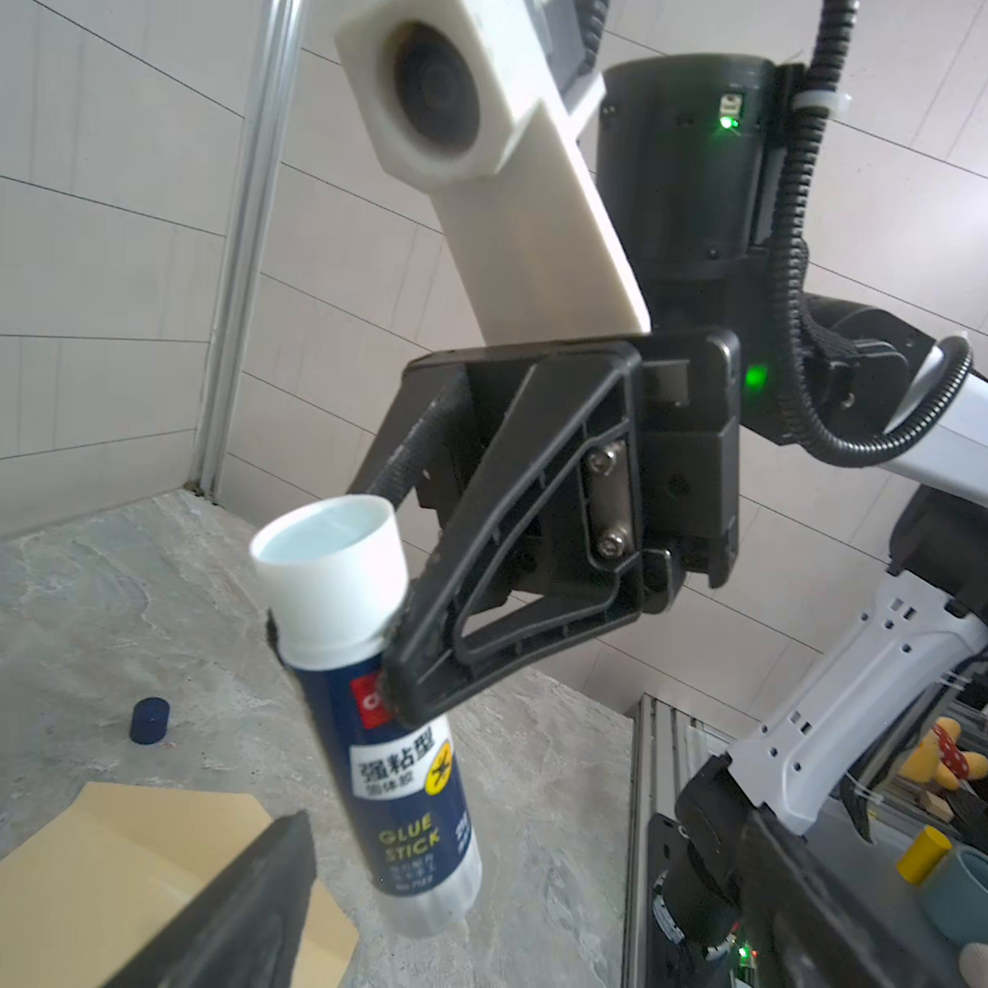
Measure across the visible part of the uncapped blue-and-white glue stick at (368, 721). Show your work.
True span ≈ 8.7 cm
Opposite edges: (312, 503), (424, 935)
Apparent span = sqrt((424 - 312)^2 + (935 - 503)^2) = 446 px
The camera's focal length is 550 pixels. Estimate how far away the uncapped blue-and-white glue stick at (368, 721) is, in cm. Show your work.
Depth = focal length * true span / apparent span = 550 * 8.7 / 446 = 10.7 cm
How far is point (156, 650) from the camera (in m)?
0.530
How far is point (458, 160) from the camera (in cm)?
12.3
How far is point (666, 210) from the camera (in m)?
0.177
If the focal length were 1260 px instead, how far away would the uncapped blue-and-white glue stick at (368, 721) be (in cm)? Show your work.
Depth = focal length * true span / apparent span = 1260 * 8.7 / 446 = 24.6 cm
